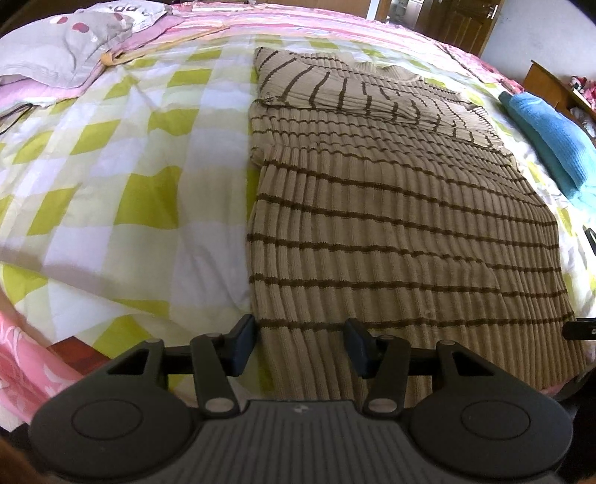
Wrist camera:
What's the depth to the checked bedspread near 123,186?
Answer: 194 millimetres
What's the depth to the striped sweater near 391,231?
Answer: 198 millimetres
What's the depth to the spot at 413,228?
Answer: 209 millimetres
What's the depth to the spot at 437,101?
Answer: 318 millimetres
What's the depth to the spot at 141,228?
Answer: 177 millimetres
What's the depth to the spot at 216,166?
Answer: 214 millimetres
